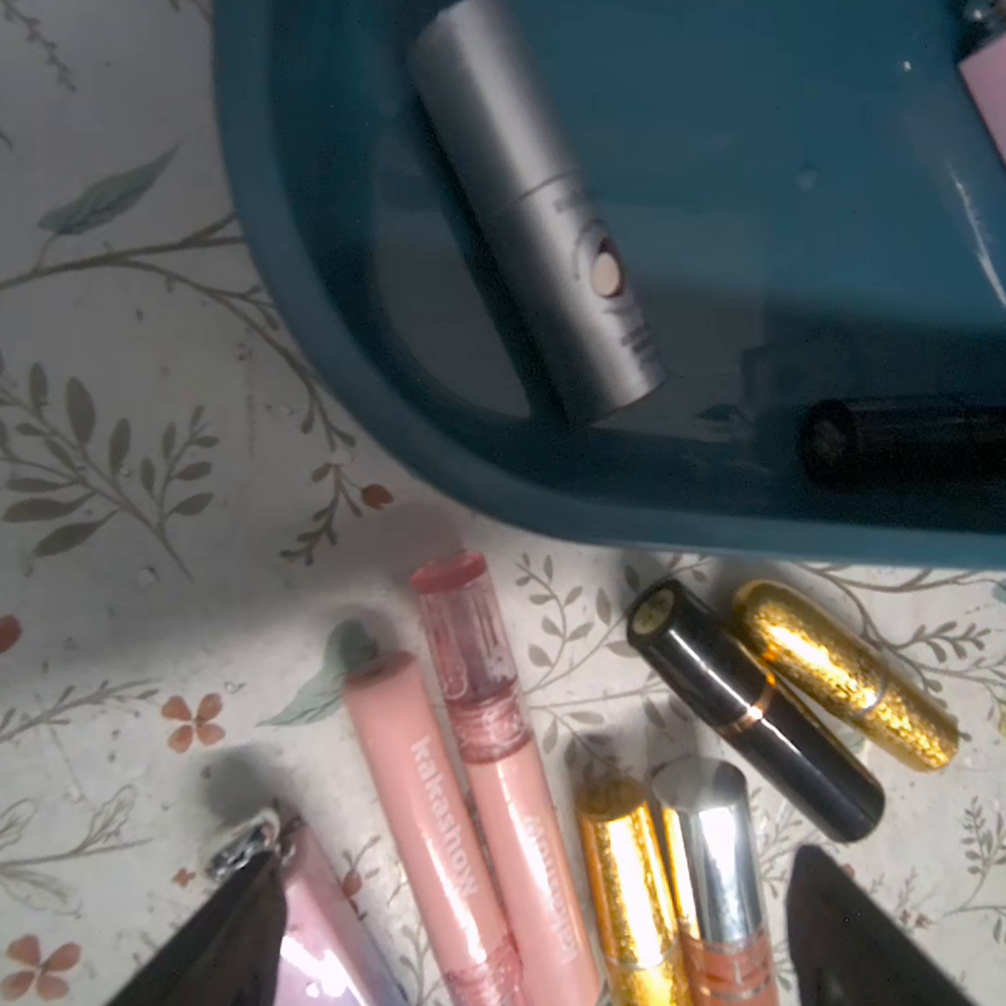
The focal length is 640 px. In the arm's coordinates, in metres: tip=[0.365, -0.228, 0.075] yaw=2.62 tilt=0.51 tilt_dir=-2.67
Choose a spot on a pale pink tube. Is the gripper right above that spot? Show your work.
Pale pink tube: at (388, 699)
Spot straight below the gripper: (472, 762)
Error right in the picture ≈ -0.017 m
Error up in the picture ≈ 0.015 m
Picture right, in the arm's axes = (cos(yaw), sin(yaw)) = (cos(2.62), sin(2.62)) = (-0.867, 0.498)
Picture up, in the arm's axes = (-sin(yaw), cos(yaw)) = (-0.498, -0.867)
Move = error right × picture right + error up × picture up = -0.017 × (-0.867, 0.498) + 0.015 × (-0.498, -0.867) = (0.007, -0.021) m
New position = tip + move = (0.365, -0.228) + (0.007, -0.021) = (0.372, -0.249) m
Length of the move = √(0.007² + (-0.021)²) = 0.022 m
Lined up (within 0.02 m)? 0.022 ≥ 0.02, so no
